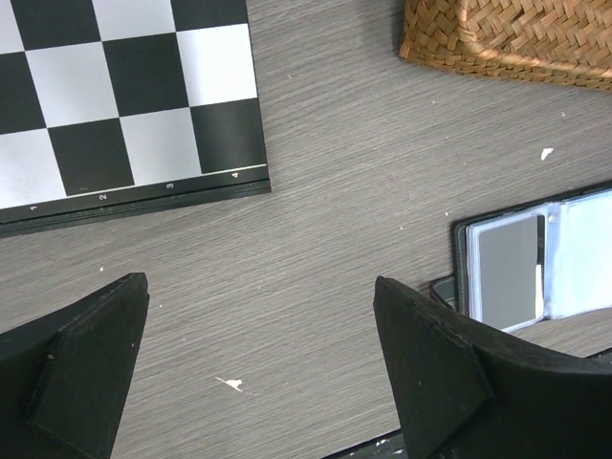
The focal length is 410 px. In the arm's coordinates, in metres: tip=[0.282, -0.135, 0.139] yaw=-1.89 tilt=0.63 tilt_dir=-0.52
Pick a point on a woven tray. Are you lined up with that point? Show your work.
Woven tray: pixel (589, 43)
Where the gripper would land if lowered straight down: (232, 210)
Offset right in the picture ≈ 0.238 m
Offset up in the picture ≈ 0.109 m
Picture right, in the arm's axes = (cos(yaw), sin(yaw)) = (cos(-1.89), sin(-1.89)) = (-0.314, -0.949)
Picture up, in the arm's axes = (-sin(yaw), cos(yaw)) = (0.949, -0.314)
Move = offset right * picture right + offset up * picture up = 0.238 * (-0.314, -0.949) + 0.109 * (0.949, -0.314) = (0.029, -0.260) m
Goal = tip + move = (0.282, -0.135) + (0.029, -0.260) = (0.311, -0.395) m
Length of the move = sqrt(0.029^2 + (-0.260)^2) = 0.262 m
Lined up (within 0.02 m)? 0.262 >= 0.02, so no
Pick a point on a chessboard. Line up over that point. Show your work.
Chessboard: pixel (90, 96)
Where the gripper would land if lowered straight down: (232, 210)
Offset right in the picture ≈ -0.073 m
Offset up in the picture ≈ 0.068 m
Picture right, in the arm's axes = (cos(yaw), sin(yaw)) = (cos(-1.89), sin(-1.89)) = (-0.314, -0.949)
Picture up, in the arm's axes = (-sin(yaw), cos(yaw)) = (0.949, -0.314)
Move = offset right * picture right + offset up * picture up = -0.073 * (-0.314, -0.949) + 0.068 * (0.949, -0.314) = (0.087, 0.048) m
Goal = tip + move = (0.282, -0.135) + (0.087, 0.048) = (0.369, -0.087) m
Length of the move = sqrt(0.087^2 + 0.048^2) = 0.099 m
Already lined up (within 0.02 m)? 0.099 >= 0.02, so no
